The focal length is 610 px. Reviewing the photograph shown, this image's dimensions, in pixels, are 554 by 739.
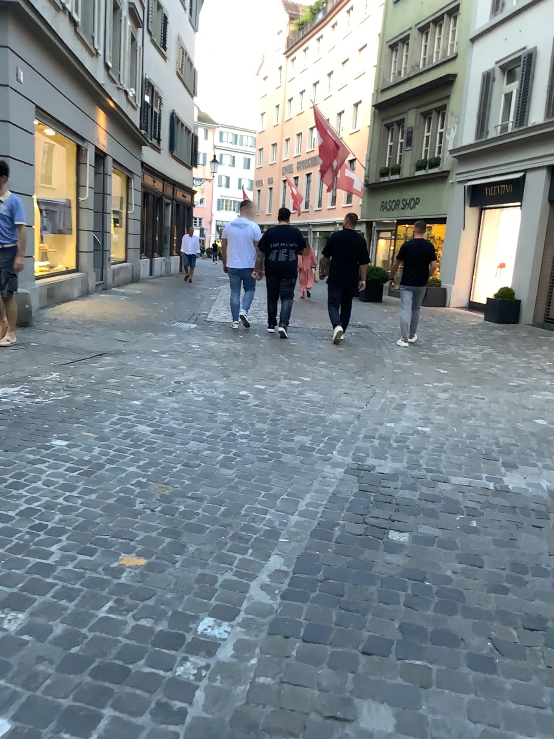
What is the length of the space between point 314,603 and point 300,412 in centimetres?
253

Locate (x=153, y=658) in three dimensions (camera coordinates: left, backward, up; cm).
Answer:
(37, -184, -89)

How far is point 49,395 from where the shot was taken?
4469mm

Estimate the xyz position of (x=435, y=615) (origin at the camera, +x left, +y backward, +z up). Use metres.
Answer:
(-0.56, -2.16, -0.89)

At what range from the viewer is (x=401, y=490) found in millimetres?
3322

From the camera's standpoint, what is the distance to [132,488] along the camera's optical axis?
3.05 metres

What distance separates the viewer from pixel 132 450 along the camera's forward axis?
3.56 m

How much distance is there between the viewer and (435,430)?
4.47 meters

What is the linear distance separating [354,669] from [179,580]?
74 cm

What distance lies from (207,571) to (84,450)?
1422mm

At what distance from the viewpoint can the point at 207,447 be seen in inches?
148

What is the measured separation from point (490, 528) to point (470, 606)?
0.74m

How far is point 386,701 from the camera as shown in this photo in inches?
68.3

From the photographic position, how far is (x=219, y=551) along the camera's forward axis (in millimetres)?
2531

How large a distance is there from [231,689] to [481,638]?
868 mm

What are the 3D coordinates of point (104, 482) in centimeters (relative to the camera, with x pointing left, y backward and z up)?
(86, -308, -61)

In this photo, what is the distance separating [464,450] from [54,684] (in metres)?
3.02

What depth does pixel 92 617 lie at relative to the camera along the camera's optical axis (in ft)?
6.54
